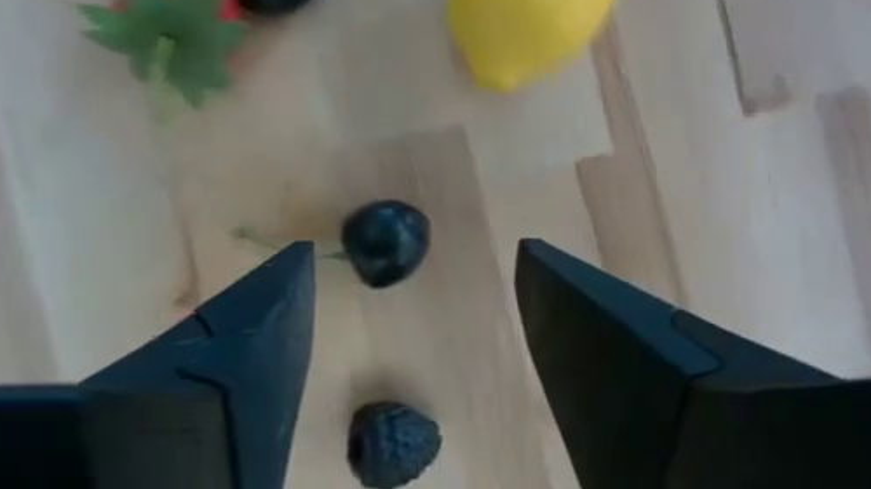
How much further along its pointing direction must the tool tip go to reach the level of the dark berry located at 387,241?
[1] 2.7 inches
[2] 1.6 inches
2

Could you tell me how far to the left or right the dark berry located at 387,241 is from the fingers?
0.3 inches to the left.

